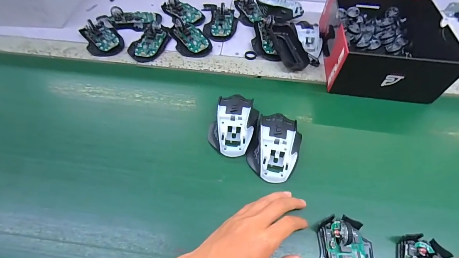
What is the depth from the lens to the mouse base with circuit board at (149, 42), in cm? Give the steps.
Opposite edges: (164, 28), (135, 60)
Actual size across the line of sight ≈ 9.4 cm
Size in pixels = √((164 - 135)² + (60 - 28)²) = 43 px
Focal length ≈ 240 px
Depth = focal length · actual size / size in pixels = 240 · 9.4 / 43 = 52.5 cm
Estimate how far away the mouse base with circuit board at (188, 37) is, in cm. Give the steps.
Opposite edges: (172, 18), (208, 54)
Actual size across the line of sight ≈ 11.2 cm
Size in pixels = √((208 - 172)² + (54 - 18)²) = 51 px
Depth = focal length · actual size / size in pixels = 240 · 11.2 / 51 = 52.7 cm
